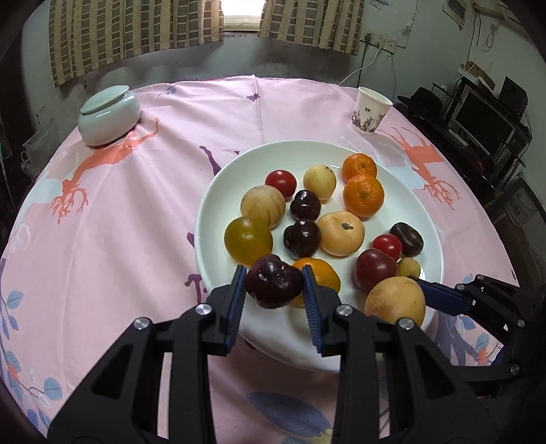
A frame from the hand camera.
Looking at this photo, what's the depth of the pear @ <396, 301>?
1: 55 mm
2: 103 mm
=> 2
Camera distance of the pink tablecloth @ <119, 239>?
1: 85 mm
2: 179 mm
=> 2
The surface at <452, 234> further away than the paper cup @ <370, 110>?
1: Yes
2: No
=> 2
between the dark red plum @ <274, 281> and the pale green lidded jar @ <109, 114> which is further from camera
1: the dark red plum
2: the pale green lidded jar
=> 2
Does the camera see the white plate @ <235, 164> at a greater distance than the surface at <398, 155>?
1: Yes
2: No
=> 2
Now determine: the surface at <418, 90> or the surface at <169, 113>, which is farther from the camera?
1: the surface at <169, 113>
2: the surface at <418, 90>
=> 2
